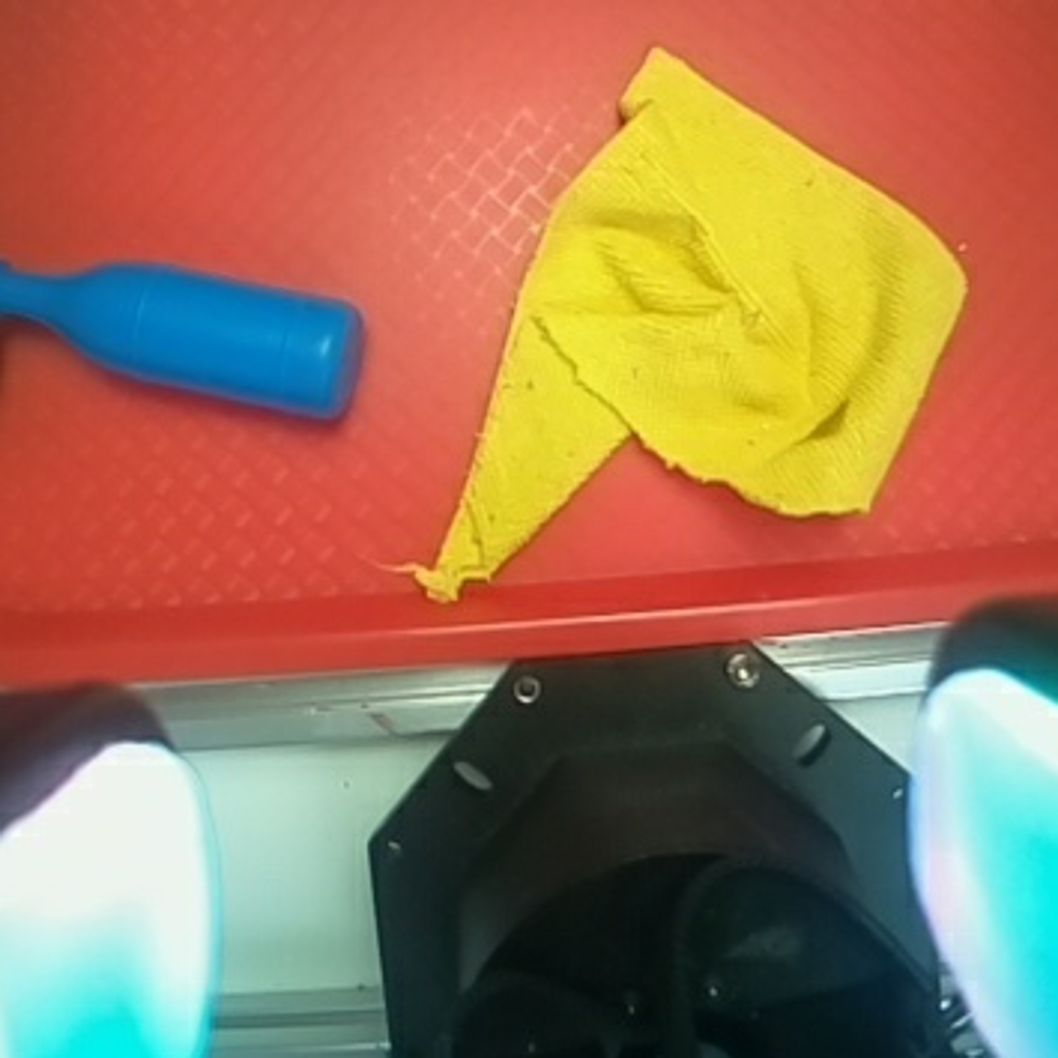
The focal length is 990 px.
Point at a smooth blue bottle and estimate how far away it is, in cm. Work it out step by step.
Pixel: (255, 345)
Edges: (151, 379), (172, 271)
Size in the image = √((172 - 151)² + (379 - 271)²) = 110 px
Physical size ≈ 2.9 cm
Depth = focal length · physical size / size in the image = 990 · 2.9 / 110 = 26.1 cm
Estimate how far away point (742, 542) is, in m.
0.283
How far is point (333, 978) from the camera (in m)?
0.277
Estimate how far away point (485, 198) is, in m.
0.288
